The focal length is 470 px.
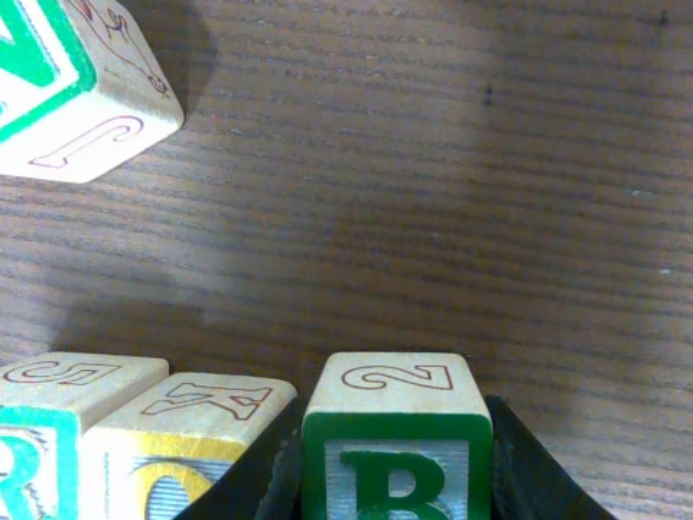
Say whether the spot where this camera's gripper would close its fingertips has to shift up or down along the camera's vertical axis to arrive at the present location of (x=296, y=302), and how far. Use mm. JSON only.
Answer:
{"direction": "up", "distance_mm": 24}

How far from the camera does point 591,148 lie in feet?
0.311

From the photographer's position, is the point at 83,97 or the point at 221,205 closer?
the point at 83,97

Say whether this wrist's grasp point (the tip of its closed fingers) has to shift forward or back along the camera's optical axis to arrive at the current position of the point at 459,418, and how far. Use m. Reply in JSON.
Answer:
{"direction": "back", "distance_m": 0.023}

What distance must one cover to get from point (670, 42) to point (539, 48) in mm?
27

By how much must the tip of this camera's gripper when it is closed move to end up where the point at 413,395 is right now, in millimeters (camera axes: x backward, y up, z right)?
(15, 11, 4)

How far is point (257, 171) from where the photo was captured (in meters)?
0.105

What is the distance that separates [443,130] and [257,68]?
43 mm

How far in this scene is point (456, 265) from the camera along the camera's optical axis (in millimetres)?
101

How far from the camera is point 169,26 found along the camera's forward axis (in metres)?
0.105

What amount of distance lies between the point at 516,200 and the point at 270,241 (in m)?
0.054

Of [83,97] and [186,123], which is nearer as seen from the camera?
[83,97]

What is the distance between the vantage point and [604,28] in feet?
0.304

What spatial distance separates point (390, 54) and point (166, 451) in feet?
0.287

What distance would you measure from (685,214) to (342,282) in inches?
2.95

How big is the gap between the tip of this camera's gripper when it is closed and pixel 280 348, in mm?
29

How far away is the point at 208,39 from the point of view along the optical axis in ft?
0.343

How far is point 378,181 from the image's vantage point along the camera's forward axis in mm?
102

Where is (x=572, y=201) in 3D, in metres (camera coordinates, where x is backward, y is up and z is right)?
(-0.096, 0.013, 0.048)

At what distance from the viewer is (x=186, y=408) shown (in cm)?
9.1

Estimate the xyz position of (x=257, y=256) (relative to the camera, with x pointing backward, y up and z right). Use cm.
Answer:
(-10.7, 0.1, -1.9)

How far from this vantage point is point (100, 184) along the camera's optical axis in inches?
4.35

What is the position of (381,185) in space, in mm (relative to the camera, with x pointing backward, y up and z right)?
(-102, 16, 8)
